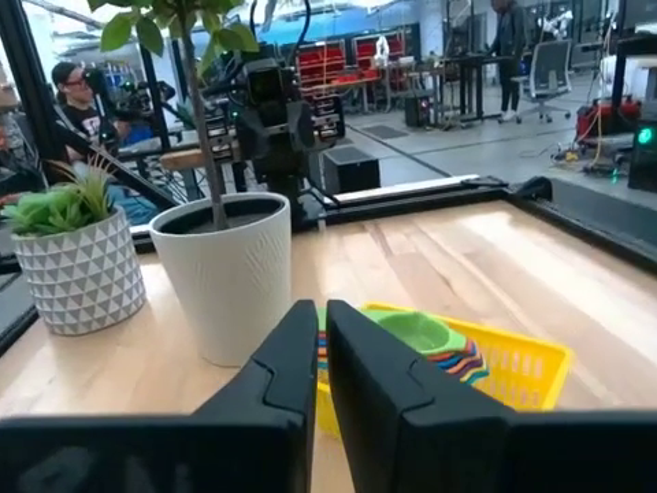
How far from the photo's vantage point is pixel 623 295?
46.9cm

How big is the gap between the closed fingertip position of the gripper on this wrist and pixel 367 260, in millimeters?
511

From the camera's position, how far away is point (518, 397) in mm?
320

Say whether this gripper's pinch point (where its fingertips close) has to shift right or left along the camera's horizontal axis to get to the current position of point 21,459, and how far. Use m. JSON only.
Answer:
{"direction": "left", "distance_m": 0.024}

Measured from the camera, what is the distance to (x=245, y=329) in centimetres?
39.7

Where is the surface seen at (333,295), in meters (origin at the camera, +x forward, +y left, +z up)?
(0.533, -0.004, -0.058)

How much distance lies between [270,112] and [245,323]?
0.30 m

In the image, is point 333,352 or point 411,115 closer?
point 333,352

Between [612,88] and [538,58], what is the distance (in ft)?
5.86

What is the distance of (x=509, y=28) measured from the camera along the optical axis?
546.4 cm

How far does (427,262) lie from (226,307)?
0.30 metres

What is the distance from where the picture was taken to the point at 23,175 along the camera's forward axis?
90.0 centimetres

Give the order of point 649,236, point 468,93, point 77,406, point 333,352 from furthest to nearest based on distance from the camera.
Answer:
point 468,93 > point 649,236 > point 77,406 > point 333,352

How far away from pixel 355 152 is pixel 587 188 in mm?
1990

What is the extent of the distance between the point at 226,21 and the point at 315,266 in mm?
327

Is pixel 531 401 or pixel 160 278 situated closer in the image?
pixel 531 401

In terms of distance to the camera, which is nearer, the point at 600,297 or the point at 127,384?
the point at 127,384

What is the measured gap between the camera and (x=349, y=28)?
17.309ft

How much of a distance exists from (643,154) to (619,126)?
91.6cm

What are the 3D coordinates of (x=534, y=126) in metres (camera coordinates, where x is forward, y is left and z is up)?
(5.546, -2.443, 1.433)

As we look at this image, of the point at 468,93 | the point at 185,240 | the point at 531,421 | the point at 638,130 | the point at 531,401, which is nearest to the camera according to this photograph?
the point at 531,421

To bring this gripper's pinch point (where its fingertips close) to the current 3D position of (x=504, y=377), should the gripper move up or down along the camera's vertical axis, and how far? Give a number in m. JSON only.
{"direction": "down", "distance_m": 0.074}

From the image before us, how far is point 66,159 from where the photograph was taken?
2.179 feet

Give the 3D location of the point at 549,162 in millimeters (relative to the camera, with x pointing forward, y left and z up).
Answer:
(4135, -1949, 748)

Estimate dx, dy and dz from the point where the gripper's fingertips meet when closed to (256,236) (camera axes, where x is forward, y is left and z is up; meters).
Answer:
(0.253, 0.060, 0.027)

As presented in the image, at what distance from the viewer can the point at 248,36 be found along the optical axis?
40.6 centimetres

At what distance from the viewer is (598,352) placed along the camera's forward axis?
390 mm
